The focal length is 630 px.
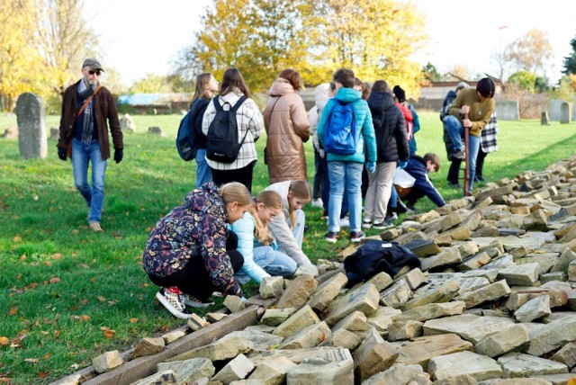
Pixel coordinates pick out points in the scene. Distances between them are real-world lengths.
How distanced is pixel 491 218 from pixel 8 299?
18.0ft

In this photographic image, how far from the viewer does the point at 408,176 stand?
911cm

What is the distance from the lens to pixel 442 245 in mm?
6375

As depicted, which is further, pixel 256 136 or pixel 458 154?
pixel 458 154

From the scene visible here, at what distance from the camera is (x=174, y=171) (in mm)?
14016

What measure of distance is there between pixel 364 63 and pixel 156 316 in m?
27.1

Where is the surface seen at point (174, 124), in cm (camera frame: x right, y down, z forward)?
(-525, -314, 2923)

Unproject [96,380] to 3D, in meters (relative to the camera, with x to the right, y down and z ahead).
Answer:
(-1.06, 1.05, 3.52)

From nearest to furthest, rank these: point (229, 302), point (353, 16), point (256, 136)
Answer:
point (229, 302) < point (256, 136) < point (353, 16)

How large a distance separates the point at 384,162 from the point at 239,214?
11.4ft

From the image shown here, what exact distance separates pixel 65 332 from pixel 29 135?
10404 millimetres

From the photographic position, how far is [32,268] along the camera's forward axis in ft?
20.5

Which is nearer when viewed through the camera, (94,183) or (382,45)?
(94,183)

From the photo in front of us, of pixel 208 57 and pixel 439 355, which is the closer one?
pixel 439 355

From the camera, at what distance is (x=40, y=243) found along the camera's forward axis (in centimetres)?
738

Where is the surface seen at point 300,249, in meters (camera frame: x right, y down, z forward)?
(0.12, 0.55, 6.10)

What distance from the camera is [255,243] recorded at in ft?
19.8

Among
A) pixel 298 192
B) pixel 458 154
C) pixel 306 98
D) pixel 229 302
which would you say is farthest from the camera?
pixel 306 98

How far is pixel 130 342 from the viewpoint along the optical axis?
436 cm

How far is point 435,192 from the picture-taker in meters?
9.14

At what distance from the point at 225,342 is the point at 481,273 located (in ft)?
7.31

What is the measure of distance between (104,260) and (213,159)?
157 cm

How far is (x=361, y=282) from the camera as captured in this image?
5.20 metres
